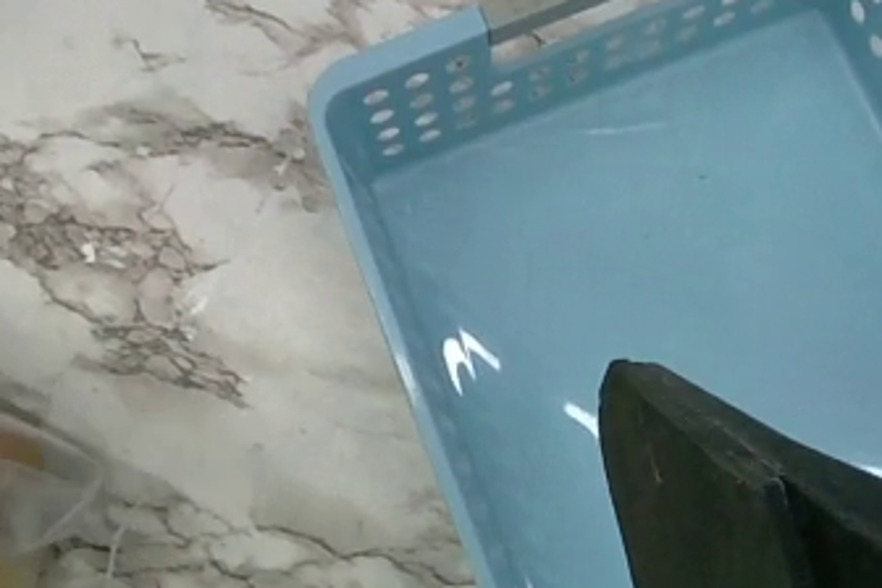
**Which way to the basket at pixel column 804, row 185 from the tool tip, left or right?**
right

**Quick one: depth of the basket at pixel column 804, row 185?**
~38.5 cm

